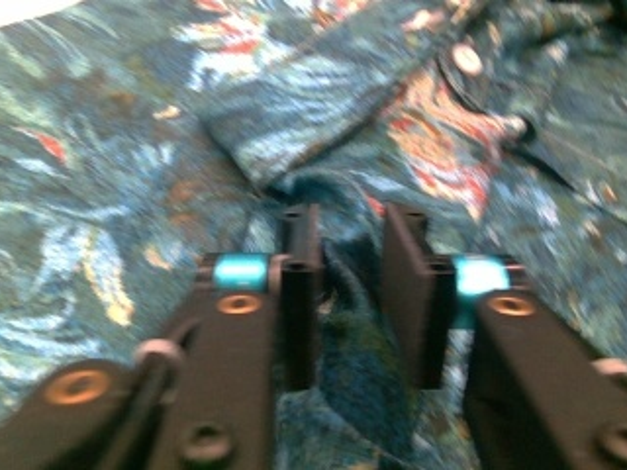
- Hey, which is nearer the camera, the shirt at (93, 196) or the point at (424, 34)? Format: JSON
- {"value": "shirt at (93, 196)"}
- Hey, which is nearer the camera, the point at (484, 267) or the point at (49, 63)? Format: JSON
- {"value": "point at (484, 267)"}
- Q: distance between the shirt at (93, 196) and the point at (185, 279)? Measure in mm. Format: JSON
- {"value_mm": 40}
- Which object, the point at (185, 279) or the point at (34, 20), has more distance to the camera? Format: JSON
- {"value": "point at (34, 20)"}
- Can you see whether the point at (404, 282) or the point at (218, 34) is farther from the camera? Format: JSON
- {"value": "point at (218, 34)"}
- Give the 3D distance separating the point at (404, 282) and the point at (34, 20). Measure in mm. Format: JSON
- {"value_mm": 179}
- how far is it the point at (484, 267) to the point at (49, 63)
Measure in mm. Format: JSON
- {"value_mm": 164}
